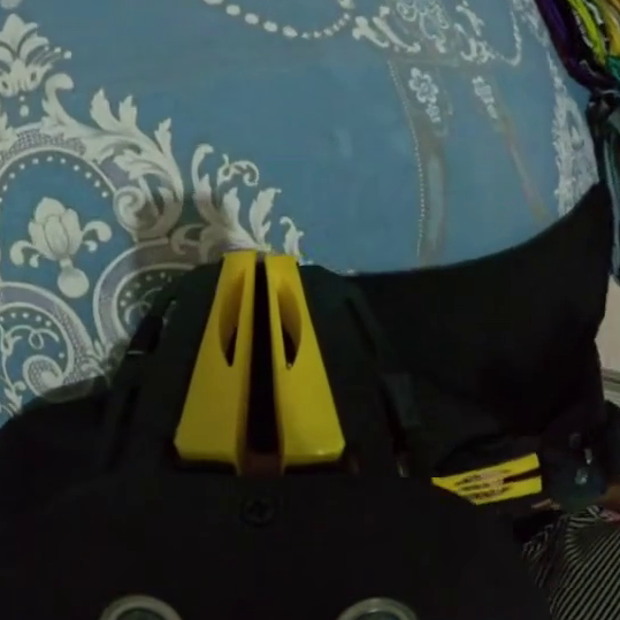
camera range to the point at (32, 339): 7 inches
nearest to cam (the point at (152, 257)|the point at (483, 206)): The point at (152, 257)
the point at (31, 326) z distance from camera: 7 inches
